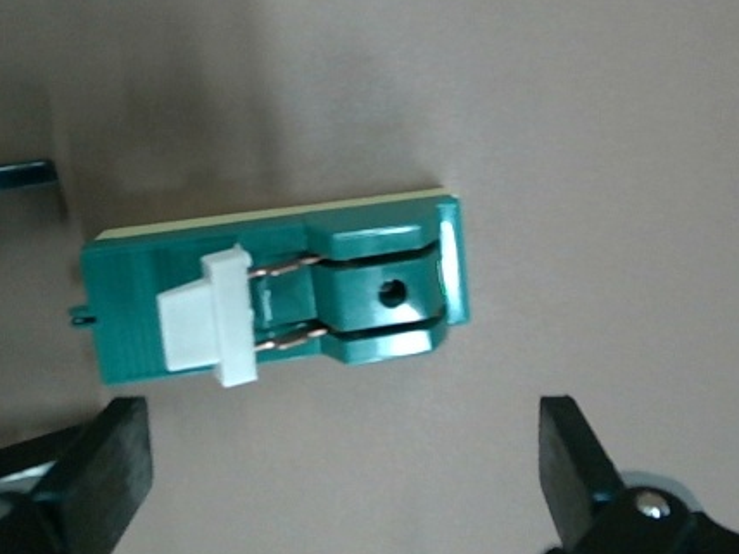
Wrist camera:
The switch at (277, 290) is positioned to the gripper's left.
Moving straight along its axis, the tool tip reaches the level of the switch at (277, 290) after 45 mm.
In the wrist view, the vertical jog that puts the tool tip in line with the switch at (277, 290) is 21 mm up.
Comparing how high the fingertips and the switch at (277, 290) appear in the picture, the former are lower.
